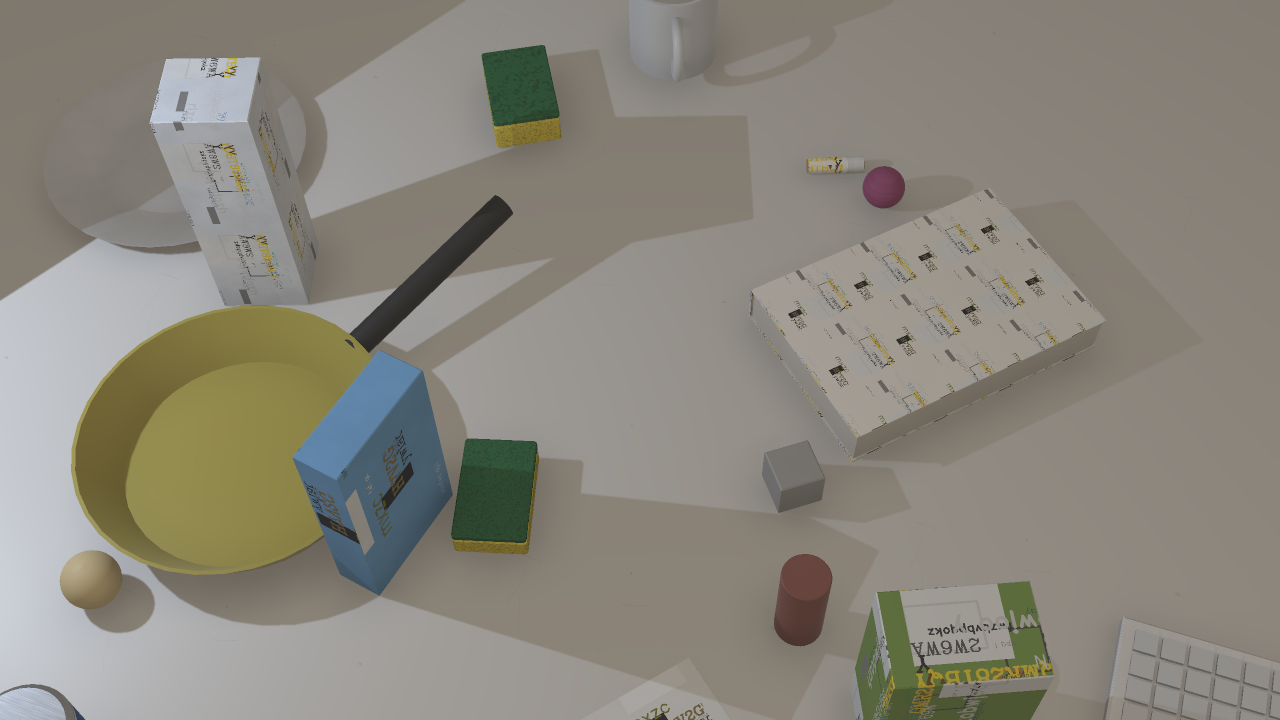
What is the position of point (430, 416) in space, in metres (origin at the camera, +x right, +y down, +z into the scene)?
(-0.147, 0.040, 1.018)

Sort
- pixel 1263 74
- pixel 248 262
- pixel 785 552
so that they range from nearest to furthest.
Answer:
pixel 785 552 < pixel 248 262 < pixel 1263 74

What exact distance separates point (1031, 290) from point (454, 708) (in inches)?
22.16

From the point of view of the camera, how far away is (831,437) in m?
1.140

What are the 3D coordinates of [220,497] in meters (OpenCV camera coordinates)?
(-0.322, 0.106, 1.112)

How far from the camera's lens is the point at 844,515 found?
1.100 meters

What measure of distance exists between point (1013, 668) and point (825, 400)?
31.7 centimetres

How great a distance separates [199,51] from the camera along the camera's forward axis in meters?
1.400

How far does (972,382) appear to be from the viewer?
3.693 ft

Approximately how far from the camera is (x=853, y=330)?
1.156 m

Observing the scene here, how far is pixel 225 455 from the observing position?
1.134 metres

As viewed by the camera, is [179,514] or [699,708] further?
[179,514]

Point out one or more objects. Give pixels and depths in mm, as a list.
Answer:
- block (793, 476): 1080 mm

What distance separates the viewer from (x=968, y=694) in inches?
34.51

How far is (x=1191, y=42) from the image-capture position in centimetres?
138.8

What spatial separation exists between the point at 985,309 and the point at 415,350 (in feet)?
1.526

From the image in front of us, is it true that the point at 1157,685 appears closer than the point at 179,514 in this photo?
Yes

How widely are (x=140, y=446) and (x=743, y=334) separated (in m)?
0.490
